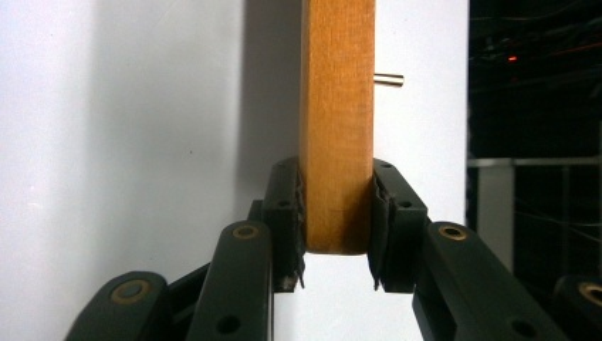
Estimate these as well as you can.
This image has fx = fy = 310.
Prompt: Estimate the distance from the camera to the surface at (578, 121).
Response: 130.4 centimetres.

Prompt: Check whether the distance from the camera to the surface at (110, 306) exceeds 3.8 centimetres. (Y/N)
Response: Y.

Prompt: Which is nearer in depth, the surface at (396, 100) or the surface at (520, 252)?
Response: The surface at (396, 100).

